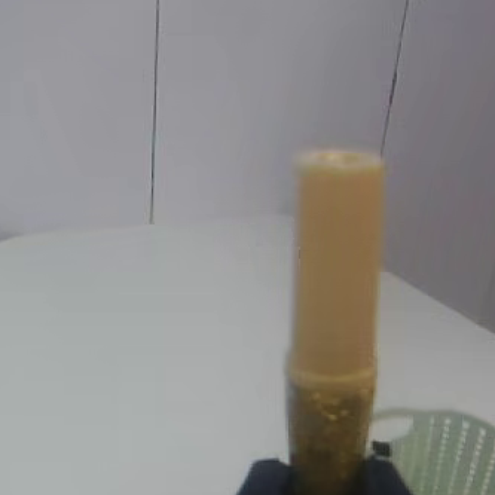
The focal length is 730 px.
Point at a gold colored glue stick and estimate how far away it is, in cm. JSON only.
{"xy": [330, 369], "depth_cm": 10.8}
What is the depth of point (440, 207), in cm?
133.5
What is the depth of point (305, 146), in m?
1.12
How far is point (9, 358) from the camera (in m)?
0.67
